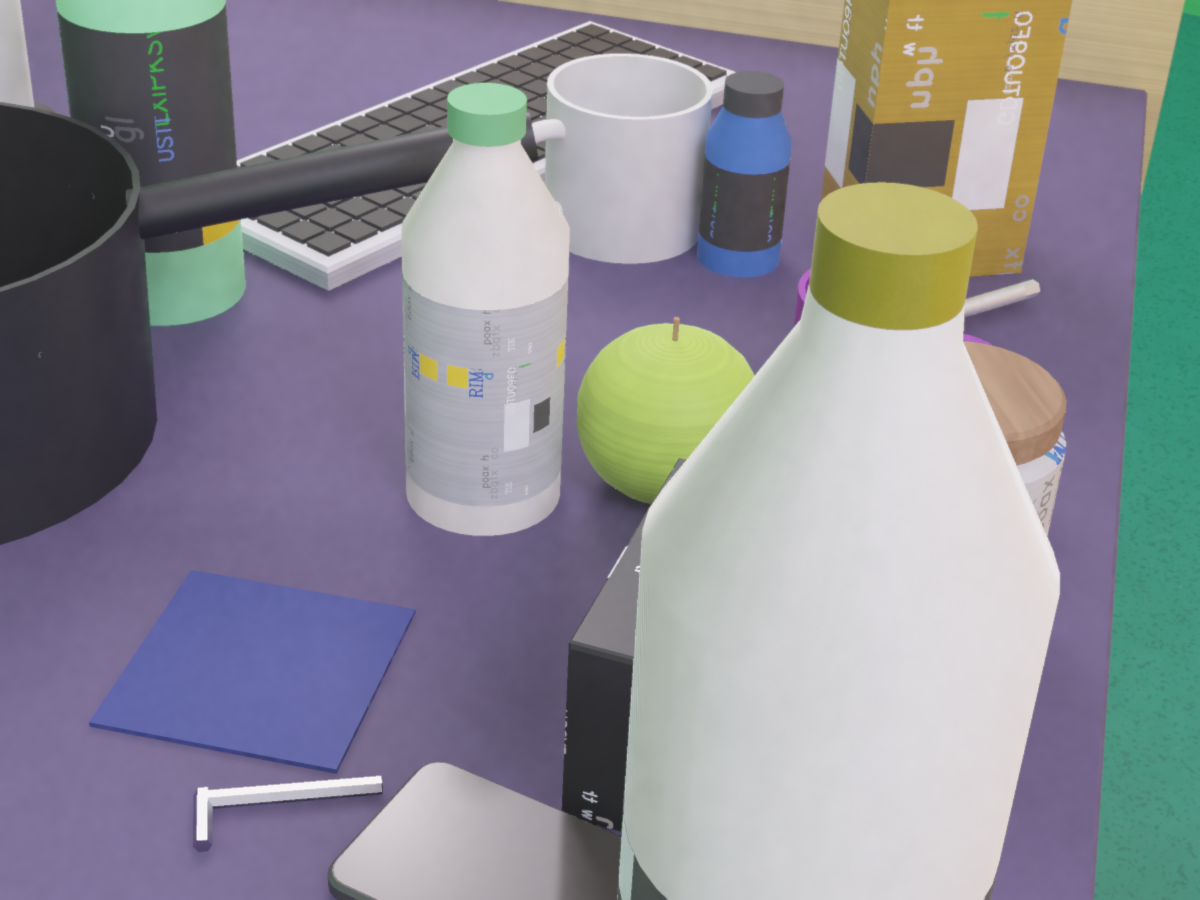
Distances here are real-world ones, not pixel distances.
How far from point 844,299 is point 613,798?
327mm

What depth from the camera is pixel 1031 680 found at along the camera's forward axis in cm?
38.5

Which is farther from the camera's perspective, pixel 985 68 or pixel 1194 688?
pixel 1194 688

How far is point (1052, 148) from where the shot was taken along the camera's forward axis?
1.14 meters

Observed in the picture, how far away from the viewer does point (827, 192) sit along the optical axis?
100.9 centimetres

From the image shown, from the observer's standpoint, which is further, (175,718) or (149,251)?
(149,251)

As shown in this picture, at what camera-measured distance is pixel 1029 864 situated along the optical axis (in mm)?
644

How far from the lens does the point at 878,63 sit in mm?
919

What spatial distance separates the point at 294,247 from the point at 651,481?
282mm

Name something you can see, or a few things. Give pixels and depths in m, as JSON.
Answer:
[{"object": "bottle", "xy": [484, 326], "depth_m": 0.731}, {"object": "mug", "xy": [627, 161], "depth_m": 0.961}]

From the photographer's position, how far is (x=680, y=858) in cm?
40.7

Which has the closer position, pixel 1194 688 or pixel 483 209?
pixel 483 209

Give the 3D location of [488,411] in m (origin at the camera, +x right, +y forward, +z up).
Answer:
(-0.045, 0.753, 0.015)

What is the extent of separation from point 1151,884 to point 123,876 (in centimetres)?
131.8

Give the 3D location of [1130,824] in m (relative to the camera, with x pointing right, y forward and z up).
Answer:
(0.506, 1.793, -0.357)

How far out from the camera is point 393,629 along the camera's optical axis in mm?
730

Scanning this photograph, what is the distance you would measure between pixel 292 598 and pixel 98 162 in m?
0.23

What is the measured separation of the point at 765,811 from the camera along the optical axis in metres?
0.38
